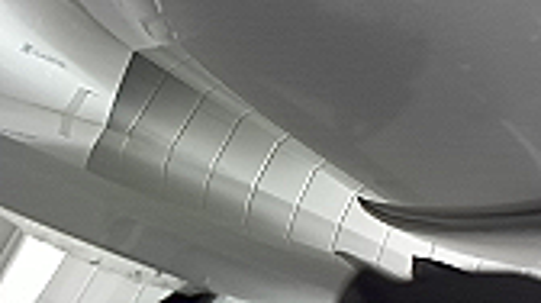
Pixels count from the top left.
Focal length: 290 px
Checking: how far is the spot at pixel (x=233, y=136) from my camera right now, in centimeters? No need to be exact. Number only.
57

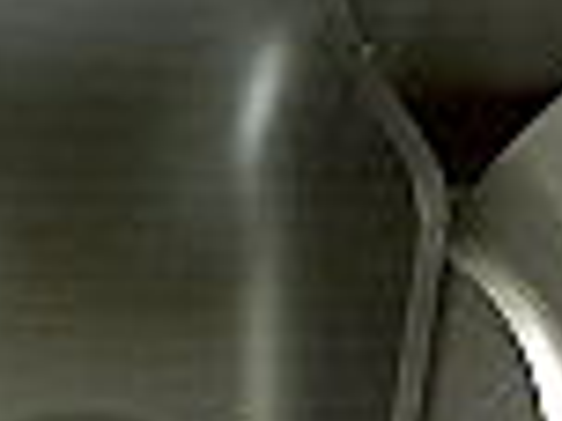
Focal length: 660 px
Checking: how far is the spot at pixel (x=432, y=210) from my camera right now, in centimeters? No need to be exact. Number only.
19

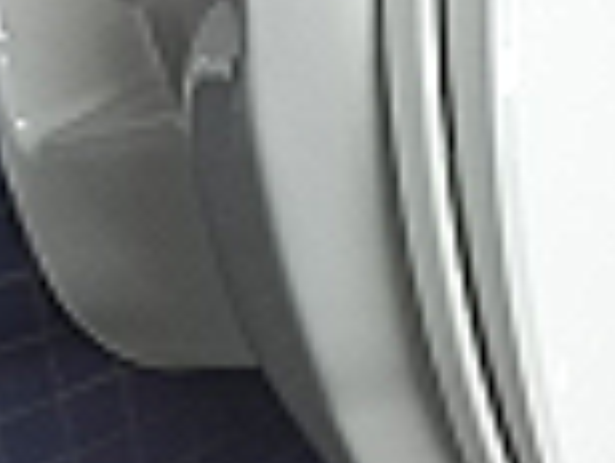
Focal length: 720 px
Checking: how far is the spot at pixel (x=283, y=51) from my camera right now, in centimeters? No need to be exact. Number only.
23

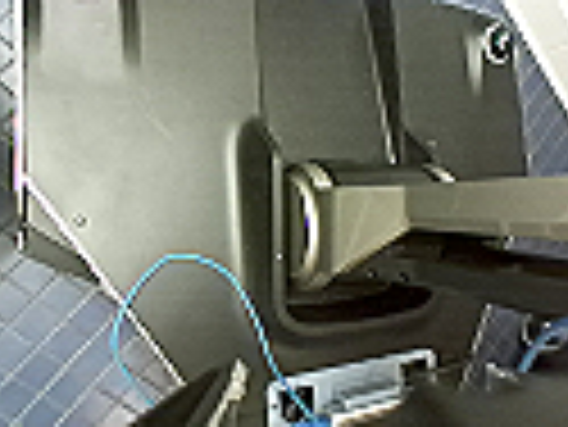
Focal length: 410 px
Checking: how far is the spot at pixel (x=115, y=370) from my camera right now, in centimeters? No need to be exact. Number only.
68

